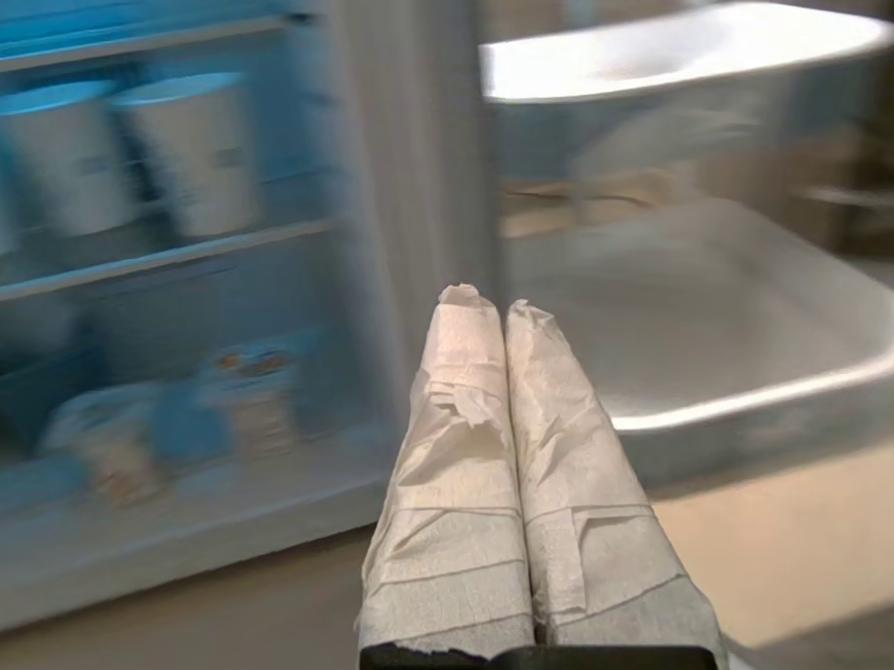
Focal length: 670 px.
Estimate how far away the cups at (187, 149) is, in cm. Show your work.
Real size ≈ 9.8 cm
Opposite edges: (176, 78), (201, 237)
Apparent size = √((201 − 176)² + (237 − 78)²) = 161 px
Depth = focal length × real size / apparent size = 670 × 9.8 / 161 = 40.8 cm
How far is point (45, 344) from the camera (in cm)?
48.7
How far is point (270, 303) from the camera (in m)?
0.593
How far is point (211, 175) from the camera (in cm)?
42.1
